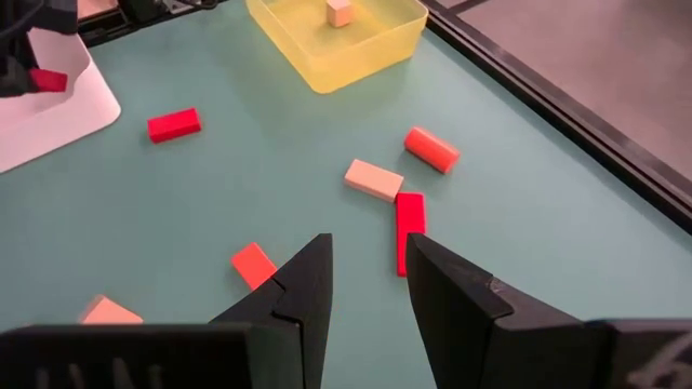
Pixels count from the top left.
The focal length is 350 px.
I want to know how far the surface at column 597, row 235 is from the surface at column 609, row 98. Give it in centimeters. 177.4
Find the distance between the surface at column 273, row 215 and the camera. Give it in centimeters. 38.9
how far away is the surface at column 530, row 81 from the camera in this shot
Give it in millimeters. 478
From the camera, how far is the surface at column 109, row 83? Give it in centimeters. 49.5
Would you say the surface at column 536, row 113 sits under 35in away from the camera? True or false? True
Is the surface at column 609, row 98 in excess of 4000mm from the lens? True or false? False
